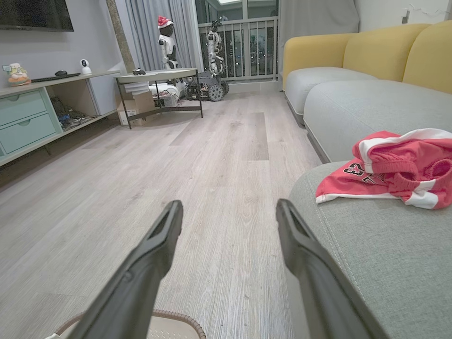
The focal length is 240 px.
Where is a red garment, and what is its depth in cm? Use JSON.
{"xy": [408, 167], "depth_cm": 33.5}
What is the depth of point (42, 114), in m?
1.542
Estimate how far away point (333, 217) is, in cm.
37.0
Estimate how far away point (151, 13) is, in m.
3.149
